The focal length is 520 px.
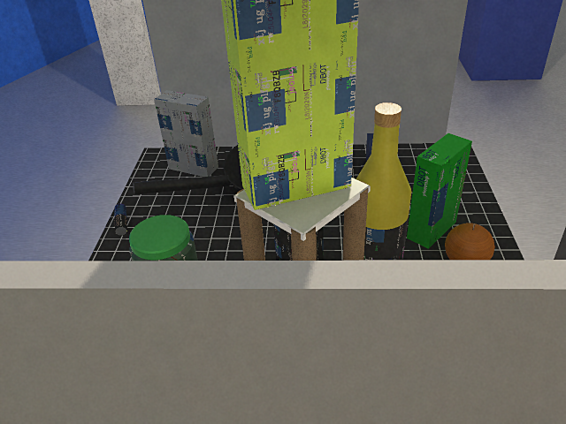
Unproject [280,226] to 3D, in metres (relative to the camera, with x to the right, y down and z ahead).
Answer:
(-0.002, 0.012, 0.429)

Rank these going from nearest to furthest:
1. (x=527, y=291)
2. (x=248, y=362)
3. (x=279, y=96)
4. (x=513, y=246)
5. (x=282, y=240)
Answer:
(x=527, y=291), (x=248, y=362), (x=279, y=96), (x=282, y=240), (x=513, y=246)

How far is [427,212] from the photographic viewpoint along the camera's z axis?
0.816 metres

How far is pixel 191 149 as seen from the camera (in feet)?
3.353

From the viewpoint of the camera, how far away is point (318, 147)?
16.62 inches

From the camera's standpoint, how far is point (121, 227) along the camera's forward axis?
2.973 ft

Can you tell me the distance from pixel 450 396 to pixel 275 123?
0.733 feet

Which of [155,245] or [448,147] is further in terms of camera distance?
[448,147]

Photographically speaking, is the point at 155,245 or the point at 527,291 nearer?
the point at 527,291

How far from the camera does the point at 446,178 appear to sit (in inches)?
30.94

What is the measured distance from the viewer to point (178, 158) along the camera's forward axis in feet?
3.451

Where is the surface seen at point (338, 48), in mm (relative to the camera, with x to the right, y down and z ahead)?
(40, -119, 377)

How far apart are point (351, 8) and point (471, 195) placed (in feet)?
2.228

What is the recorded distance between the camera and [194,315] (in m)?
0.269

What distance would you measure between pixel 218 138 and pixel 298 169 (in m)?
1.002

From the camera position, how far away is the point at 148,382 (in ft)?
1.009

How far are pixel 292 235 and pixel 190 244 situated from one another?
29.3 centimetres

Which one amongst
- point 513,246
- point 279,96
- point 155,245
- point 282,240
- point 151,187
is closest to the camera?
point 279,96

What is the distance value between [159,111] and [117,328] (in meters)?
0.778

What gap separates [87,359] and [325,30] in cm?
26.3

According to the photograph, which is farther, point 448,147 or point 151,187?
point 151,187

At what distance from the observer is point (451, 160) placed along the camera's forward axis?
77.2 cm

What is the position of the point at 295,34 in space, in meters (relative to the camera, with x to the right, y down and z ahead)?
(0.009, -0.123, 0.361)
